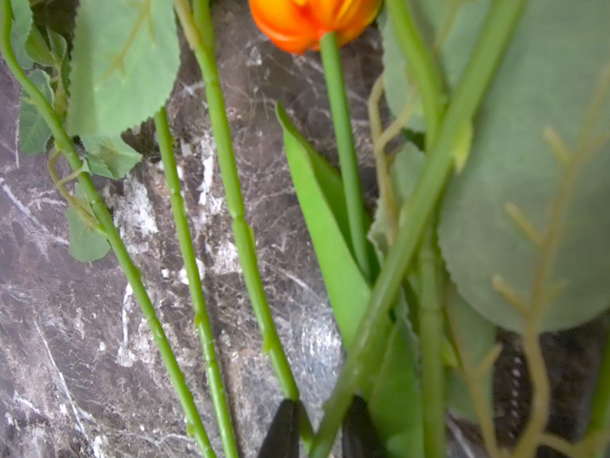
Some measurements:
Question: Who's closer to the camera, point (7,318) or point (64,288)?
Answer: point (64,288)

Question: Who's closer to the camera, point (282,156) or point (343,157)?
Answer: point (343,157)

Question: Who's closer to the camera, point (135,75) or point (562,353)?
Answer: point (562,353)

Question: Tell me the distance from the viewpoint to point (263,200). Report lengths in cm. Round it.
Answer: roughly 12cm

